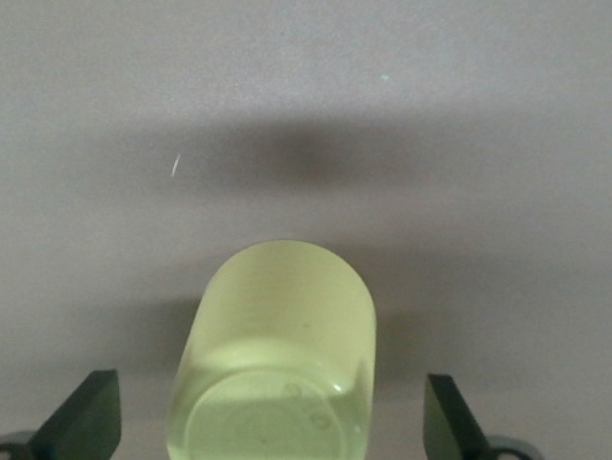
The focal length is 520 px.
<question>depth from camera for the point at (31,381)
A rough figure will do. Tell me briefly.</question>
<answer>23 cm, roughly.</answer>
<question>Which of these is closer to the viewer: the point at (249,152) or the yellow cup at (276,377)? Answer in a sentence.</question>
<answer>The yellow cup at (276,377) is closer.</answer>
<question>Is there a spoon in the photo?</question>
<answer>No, there is no spoon in view.</answer>
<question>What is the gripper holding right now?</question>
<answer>It doesn't appear to be holding anything, as its fingers are open on either side of the pale yellow-green cup.</answer>
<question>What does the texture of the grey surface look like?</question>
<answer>Fine and speckled</answer>
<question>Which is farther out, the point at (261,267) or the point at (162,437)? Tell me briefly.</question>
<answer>The point at (162,437), by depth.</answer>
